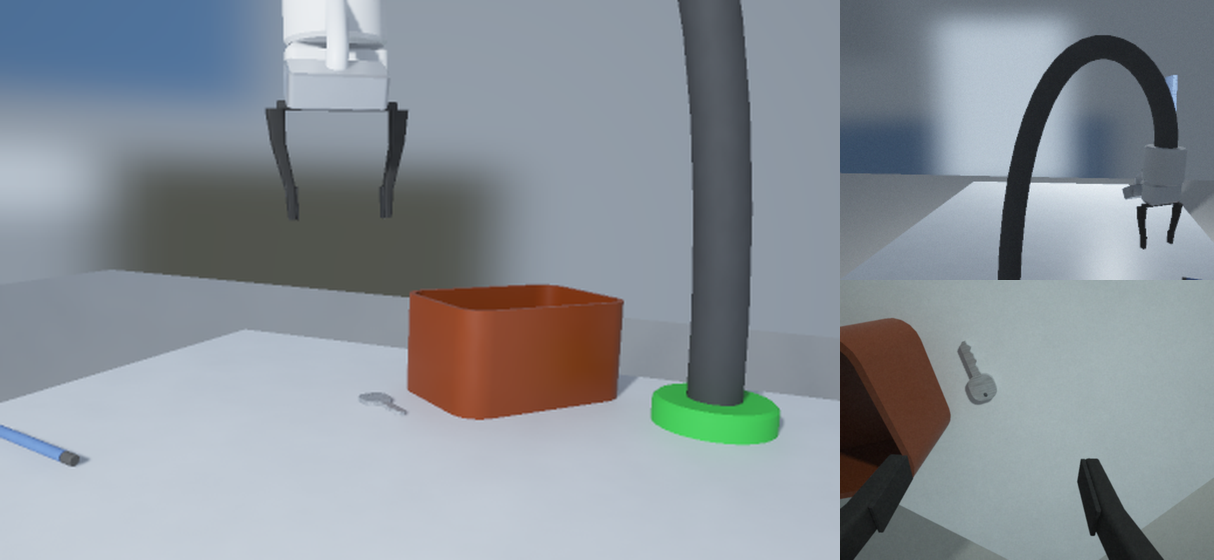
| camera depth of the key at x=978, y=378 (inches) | 8.9 |
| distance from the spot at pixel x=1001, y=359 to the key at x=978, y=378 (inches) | 1.0 |
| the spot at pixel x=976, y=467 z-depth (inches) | 10.8 |
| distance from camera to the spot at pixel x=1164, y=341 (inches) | 8.2 |
